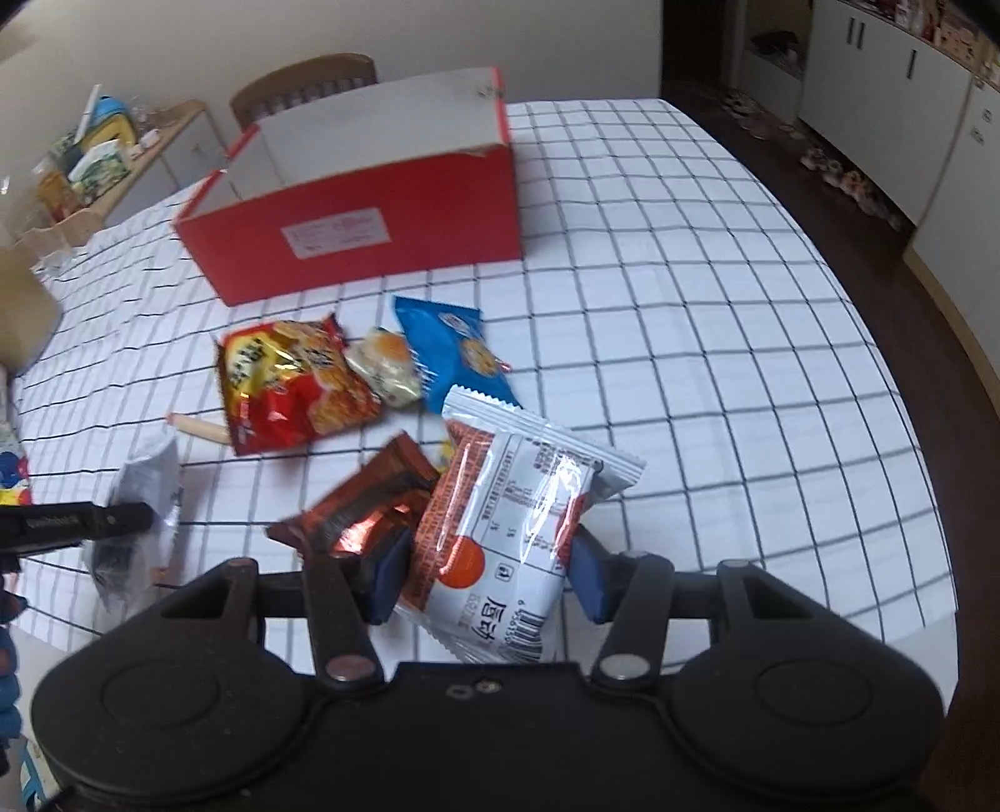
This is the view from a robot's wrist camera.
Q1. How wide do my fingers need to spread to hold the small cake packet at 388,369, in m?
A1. 0.03m

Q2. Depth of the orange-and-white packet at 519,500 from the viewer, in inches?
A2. 5in

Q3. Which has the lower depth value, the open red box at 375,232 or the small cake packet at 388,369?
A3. the small cake packet

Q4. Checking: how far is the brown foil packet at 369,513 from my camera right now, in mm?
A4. 207mm

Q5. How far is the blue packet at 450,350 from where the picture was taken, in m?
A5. 0.26m

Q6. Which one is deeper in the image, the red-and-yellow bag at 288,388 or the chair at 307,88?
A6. the chair

